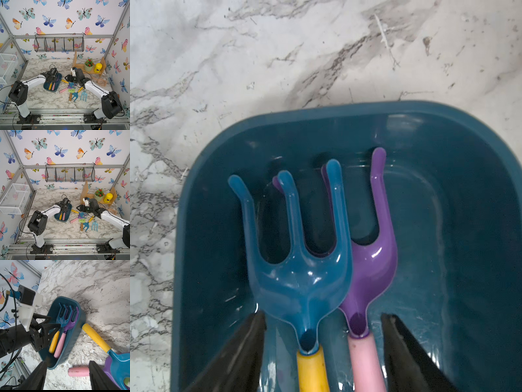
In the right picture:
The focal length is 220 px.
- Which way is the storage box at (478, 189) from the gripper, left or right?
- right
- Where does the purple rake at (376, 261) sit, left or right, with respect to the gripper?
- right
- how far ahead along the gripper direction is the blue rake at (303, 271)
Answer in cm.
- 3.1 cm
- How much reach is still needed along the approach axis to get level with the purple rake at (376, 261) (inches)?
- 1.8 in
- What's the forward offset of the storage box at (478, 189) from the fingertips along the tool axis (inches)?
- 1.5 in
